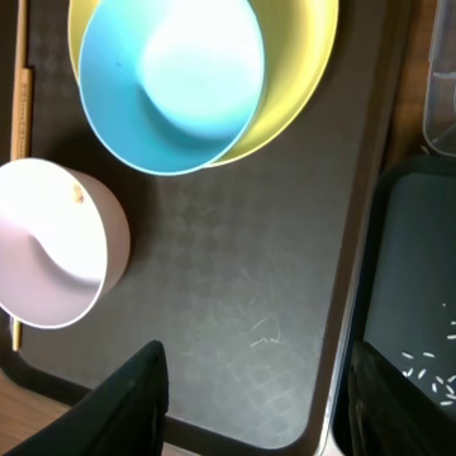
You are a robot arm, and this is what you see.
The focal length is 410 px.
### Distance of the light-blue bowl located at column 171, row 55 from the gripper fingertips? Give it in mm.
244 mm

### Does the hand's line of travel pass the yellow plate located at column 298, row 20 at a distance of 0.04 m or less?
no

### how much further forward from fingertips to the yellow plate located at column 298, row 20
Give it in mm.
208 mm

